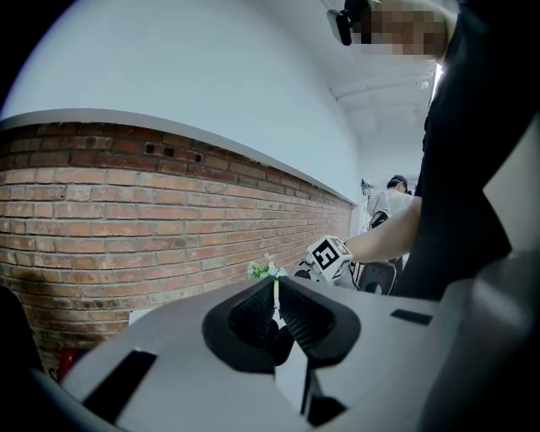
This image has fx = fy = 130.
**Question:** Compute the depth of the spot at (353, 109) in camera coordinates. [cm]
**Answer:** 169.9

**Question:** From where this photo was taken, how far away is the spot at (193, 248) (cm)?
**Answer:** 48.4

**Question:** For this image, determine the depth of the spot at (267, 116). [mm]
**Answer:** 530

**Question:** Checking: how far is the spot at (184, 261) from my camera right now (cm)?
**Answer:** 45.4

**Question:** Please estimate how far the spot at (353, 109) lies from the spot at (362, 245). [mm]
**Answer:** 2790

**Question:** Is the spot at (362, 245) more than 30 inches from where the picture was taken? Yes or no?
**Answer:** No

